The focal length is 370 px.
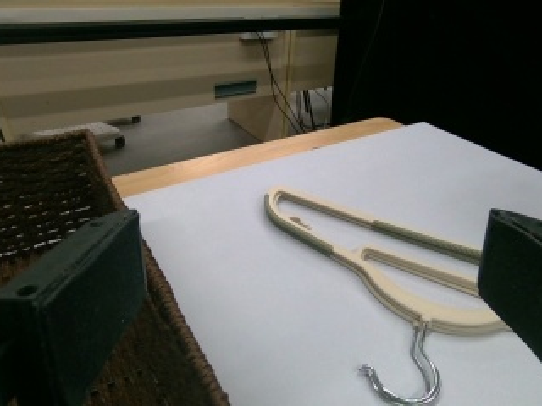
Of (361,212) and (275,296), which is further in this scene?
(361,212)

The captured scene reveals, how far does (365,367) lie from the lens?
11.23 inches

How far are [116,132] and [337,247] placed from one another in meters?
1.752

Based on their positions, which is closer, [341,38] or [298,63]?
[341,38]

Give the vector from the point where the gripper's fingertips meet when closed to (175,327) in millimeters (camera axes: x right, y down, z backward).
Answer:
(-54, 50, -56)

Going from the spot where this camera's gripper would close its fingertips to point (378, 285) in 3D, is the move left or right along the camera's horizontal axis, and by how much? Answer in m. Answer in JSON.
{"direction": "right", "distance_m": 0.093}

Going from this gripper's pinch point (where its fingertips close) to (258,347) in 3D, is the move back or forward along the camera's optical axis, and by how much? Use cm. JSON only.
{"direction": "forward", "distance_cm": 18.3}

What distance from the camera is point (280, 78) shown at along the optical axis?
175.1cm

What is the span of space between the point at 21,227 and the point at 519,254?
0.398 metres

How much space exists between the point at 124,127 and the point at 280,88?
965 millimetres

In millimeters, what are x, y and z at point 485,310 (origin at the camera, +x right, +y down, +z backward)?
(197, 99, -335)

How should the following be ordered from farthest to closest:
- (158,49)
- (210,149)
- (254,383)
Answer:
1. (210,149)
2. (158,49)
3. (254,383)

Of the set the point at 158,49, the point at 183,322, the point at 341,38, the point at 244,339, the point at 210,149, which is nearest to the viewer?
the point at 183,322

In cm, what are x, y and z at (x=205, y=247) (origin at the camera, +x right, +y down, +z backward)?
(-7.0, 4.8, -39.5)

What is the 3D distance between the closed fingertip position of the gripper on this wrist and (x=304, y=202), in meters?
0.360

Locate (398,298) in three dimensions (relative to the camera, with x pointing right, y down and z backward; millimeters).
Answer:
(118, 88, -338)

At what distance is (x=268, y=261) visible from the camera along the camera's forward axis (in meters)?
0.381

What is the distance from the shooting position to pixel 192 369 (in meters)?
0.156

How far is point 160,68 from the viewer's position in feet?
4.717

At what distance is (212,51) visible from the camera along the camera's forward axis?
4.967ft

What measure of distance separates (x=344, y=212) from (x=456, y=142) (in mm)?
352

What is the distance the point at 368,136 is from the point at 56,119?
45.67 inches

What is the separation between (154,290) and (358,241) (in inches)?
11.10

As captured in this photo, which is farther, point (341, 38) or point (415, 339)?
point (341, 38)

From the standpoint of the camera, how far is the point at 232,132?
7.048 feet

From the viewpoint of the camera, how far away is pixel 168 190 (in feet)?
1.596

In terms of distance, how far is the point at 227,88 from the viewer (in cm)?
163.9
